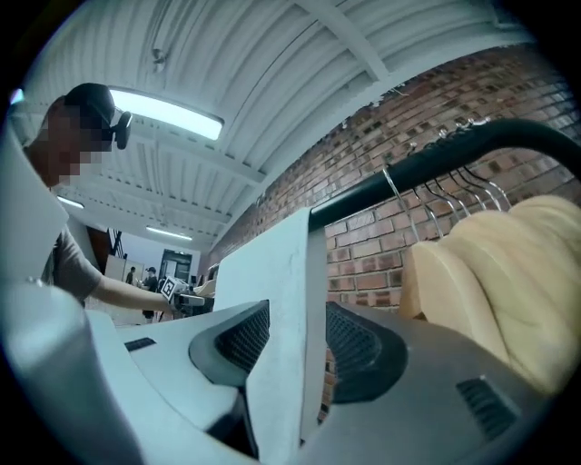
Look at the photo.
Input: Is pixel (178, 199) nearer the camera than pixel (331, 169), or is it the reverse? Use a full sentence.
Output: In this photo, of pixel (178, 199) and pixel (331, 169), the one closer to the camera is pixel (331, 169).
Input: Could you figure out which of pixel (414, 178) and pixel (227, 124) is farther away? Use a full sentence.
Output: When pixel (414, 178) and pixel (227, 124) are compared by camera distance, the farther is pixel (227, 124).
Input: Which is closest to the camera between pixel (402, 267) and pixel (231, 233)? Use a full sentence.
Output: Between pixel (402, 267) and pixel (231, 233), the one more in the foreground is pixel (402, 267).
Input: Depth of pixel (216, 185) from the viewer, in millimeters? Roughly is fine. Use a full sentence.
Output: From the lens, pixel (216, 185) is about 1969 mm away.
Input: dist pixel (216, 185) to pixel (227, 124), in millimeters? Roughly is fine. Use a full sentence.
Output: The distance separating pixel (216, 185) and pixel (227, 124) is roughly 1070 mm.
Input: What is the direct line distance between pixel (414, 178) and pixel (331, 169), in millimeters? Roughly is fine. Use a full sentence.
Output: The Euclidean distance from pixel (414, 178) to pixel (331, 169) measures 744 mm.
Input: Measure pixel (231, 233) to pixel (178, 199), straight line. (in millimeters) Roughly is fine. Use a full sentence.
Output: The 3D distance between pixel (231, 233) and pixel (178, 199) comes to 1398 mm.
